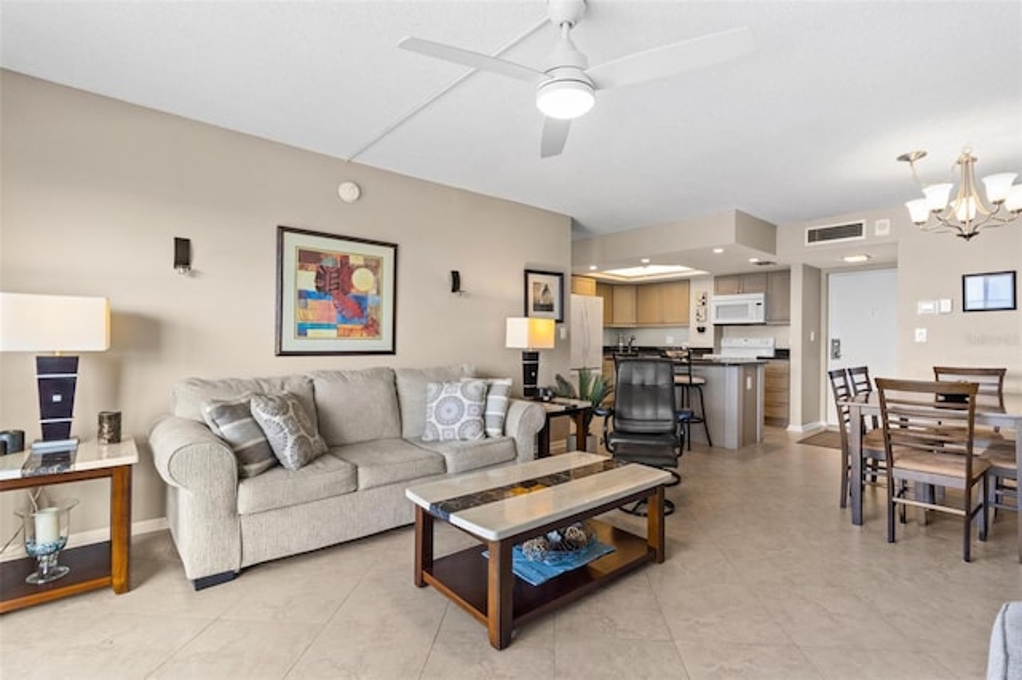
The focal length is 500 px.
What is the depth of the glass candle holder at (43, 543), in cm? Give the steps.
Opposite edges: (33, 501), (33, 585)
True size: about 36.4 cm
Size in pixels = 585 - 501 = 84 px
Depth = focal length * true size / size in pixels = 500 * 36.4 / 84 = 216.7 cm
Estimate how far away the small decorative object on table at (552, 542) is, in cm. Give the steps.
Opposite edges: (523, 555), (591, 532)
True size: about 34.9 cm
Size in pixels = sqrt((591 - 523)^2 + (555 - 532)^2) = 72 px
Depth = focal length * true size / size in pixels = 500 * 34.9 / 72 = 242.4 cm
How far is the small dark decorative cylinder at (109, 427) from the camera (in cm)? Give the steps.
Opposite edges: (109, 410), (109, 444)
True size: about 16.9 cm
Size in pixels = 444 - 410 = 34 px
Depth = focal length * true size / size in pixels = 500 * 16.9 / 34 = 248.5 cm
